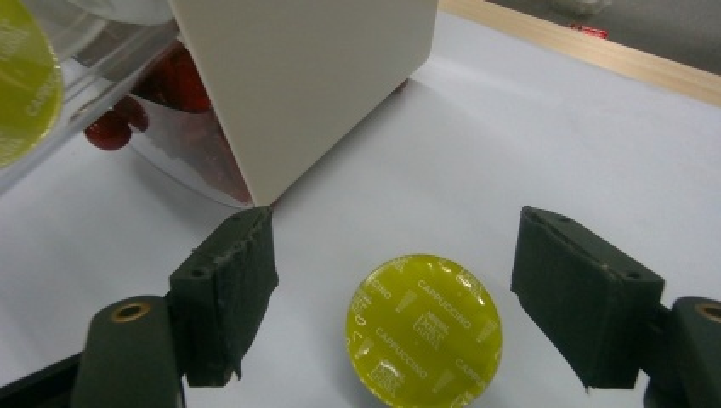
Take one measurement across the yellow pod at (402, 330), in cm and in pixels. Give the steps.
Physical span ≈ 5.3 cm
Opposite edges: (346, 330), (500, 330)
Span in the image = 500 - 346 = 154 px
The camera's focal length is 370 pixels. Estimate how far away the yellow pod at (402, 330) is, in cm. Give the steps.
Distance = focal length · physical span / span in the image = 370 · 5.3 / 154 = 12.7 cm
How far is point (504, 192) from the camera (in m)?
0.20
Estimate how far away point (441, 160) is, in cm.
21.7
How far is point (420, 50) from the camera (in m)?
0.23
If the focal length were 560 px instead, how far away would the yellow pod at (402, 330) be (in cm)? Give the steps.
Distance = focal length · physical span / span in the image = 560 · 5.3 / 154 = 19.3 cm
